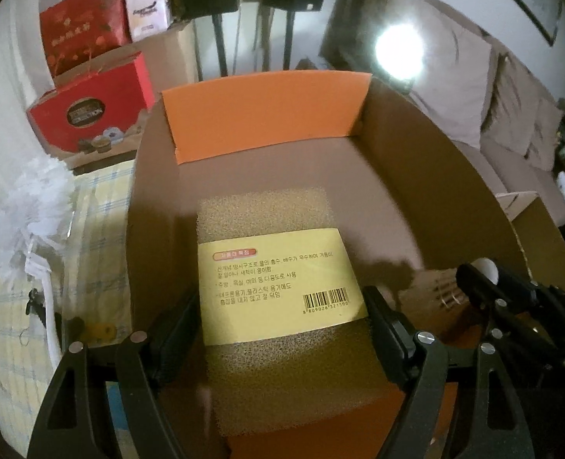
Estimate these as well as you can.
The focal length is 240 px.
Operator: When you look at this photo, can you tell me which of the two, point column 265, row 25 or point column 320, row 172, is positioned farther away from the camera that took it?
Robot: point column 265, row 25
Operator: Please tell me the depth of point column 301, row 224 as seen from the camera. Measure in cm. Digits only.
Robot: 11.8
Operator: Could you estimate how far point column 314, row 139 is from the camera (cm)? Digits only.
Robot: 28.2
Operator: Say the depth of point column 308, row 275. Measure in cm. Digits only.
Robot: 10.3
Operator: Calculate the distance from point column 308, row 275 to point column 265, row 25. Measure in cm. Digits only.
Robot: 95.3
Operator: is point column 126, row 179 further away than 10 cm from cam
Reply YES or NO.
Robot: YES
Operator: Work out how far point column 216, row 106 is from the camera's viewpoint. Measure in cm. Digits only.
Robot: 20.7
